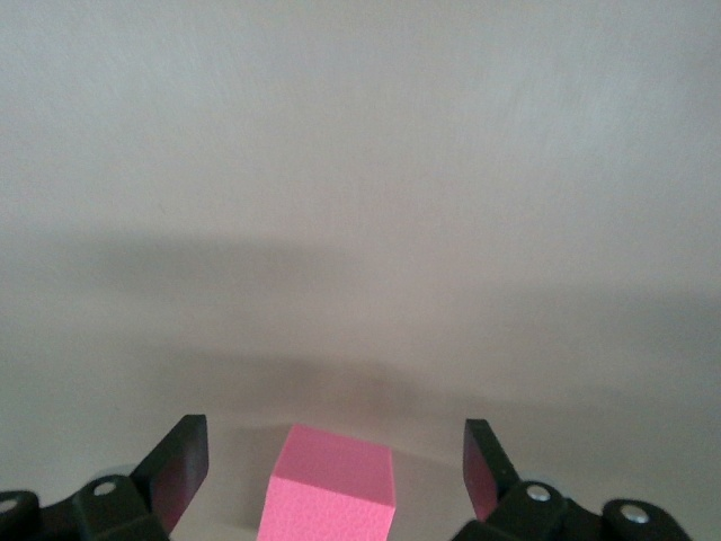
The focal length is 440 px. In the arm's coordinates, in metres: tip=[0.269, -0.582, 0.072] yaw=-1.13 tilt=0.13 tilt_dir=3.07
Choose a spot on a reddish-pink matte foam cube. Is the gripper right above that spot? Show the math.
Reddish-pink matte foam cube: at (331, 489)
Going straight down, the gripper lands at: (354, 357)
Offset right in the picture ≈ -0.007 m
Offset up in the picture ≈ -0.041 m
Picture right, in the arm's axes = (cos(yaw), sin(yaw)) = (cos(-1.13), sin(-1.13)) = (0.427, -0.904)
Picture up, in the arm's axes = (-sin(yaw), cos(yaw)) = (0.904, 0.427)
Move = offset right × picture right + offset up × picture up = -0.007 × (0.427, -0.904) + (-0.041) × (0.904, 0.427) = (-0.040, -0.011) m
New position = tip + move = (0.269, -0.582) + (-0.040, -0.011) = (0.229, -0.593) m
Distance to move = √((-0.040)² + (-0.011)²) = 0.041 m
Lined up (within 0.02 m)? 0.041 ≥ 0.02, so no
